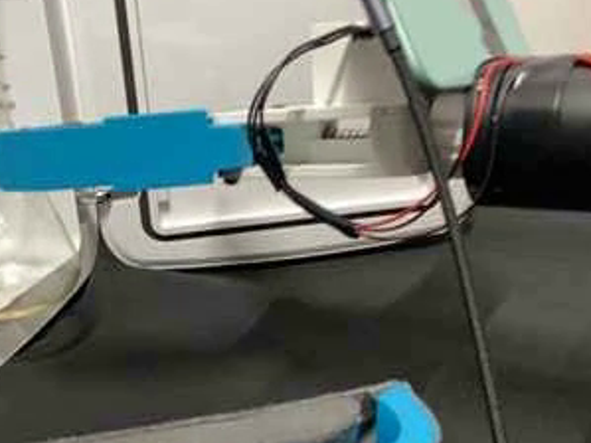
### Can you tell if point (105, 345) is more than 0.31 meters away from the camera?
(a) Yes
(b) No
a

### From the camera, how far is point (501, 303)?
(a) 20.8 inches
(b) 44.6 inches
a

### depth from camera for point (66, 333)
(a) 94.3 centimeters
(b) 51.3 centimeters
b

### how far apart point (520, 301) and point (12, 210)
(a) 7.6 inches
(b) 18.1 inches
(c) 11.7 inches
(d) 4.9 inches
c

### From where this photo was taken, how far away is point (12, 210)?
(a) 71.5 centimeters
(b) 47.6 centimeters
b

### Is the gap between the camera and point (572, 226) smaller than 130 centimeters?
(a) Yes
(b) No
a

